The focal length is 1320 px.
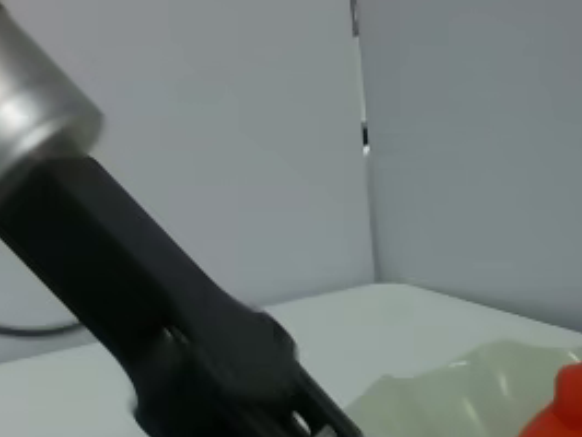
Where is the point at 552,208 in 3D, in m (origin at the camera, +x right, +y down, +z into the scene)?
(0.163, -0.006, 0.825)

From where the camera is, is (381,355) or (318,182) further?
(318,182)

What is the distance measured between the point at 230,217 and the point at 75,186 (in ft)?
1.93

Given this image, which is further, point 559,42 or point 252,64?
point 252,64

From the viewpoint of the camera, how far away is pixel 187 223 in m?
0.93

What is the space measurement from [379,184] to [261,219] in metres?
0.10

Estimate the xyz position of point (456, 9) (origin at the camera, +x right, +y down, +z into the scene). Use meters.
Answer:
(0.108, -0.136, 0.870)

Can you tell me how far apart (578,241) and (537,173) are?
0.05 m

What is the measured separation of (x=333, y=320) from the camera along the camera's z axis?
91.1cm

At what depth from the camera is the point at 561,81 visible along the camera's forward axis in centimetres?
79.4

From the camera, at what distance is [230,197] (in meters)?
0.95

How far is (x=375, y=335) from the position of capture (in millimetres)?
861

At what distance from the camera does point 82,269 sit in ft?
1.18

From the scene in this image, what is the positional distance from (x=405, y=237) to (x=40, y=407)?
0.32 metres

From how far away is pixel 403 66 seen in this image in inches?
36.76

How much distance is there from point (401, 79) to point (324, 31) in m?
0.07

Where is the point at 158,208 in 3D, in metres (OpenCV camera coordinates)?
(-0.092, -0.007, 0.923)

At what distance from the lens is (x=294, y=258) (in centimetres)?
97.9

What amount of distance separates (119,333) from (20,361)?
54.5cm

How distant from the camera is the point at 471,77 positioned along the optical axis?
0.87 meters
